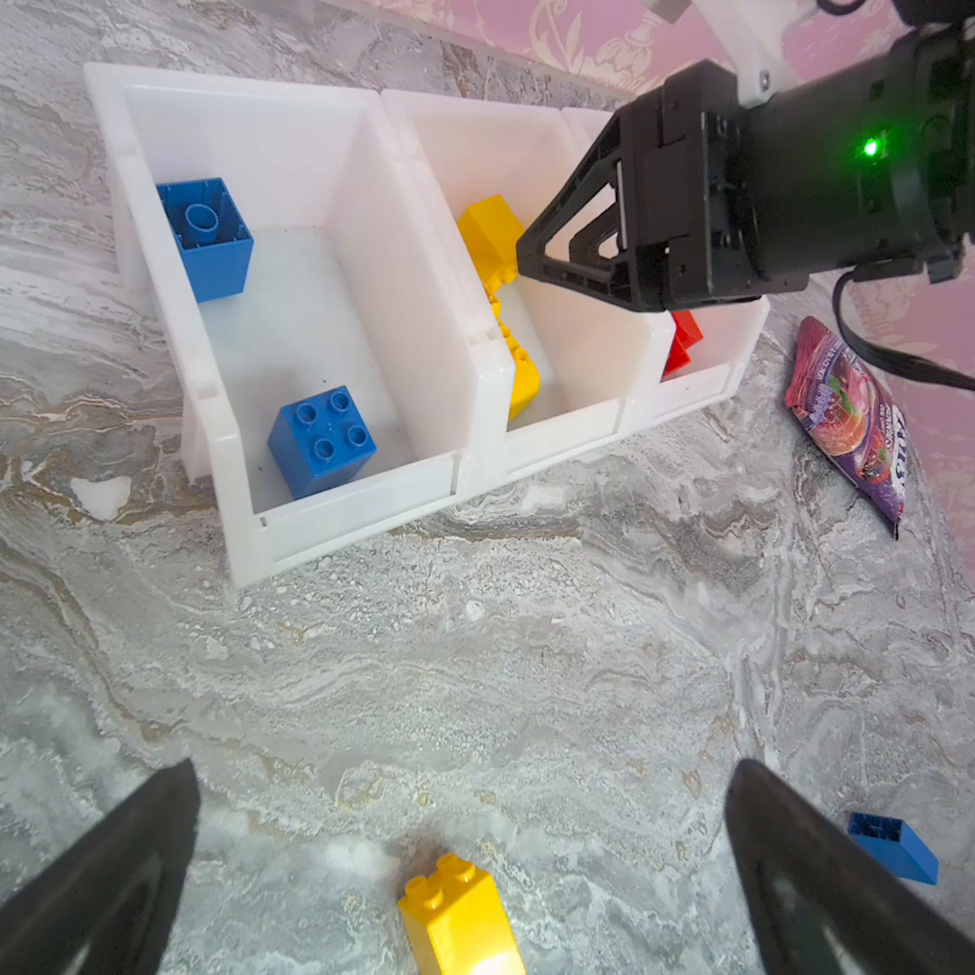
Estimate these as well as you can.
If you guide a person facing the camera toward the blue lego at pixel column 318, row 441 by clock directions, with 12 straight ahead, is it closer to 3 o'clock or 9 o'clock?
3 o'clock.
In standard image coordinates, where y grows downward, which of the blue lego at pixel column 318, row 441 or the yellow lego at pixel column 454, row 916 has the larger y value?
The yellow lego.
If the blue lego at pixel column 318, row 441 were slid sideways to the nearer side edge of the photo, which edge would it reach, right or left?
Left.
